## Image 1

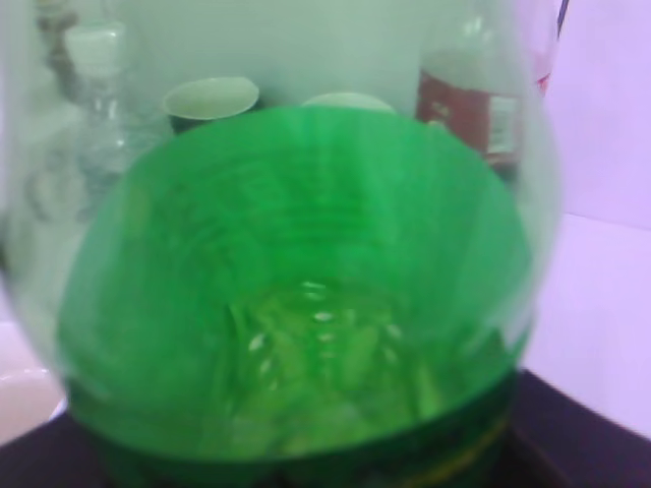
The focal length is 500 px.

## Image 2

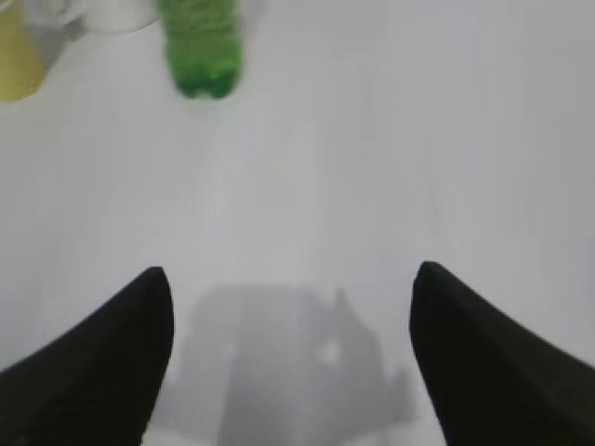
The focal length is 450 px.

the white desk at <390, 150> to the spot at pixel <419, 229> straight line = 0.063m.
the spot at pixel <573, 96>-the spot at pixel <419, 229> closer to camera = The spot at pixel <419, 229>.
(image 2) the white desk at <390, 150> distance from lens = 0.318m.
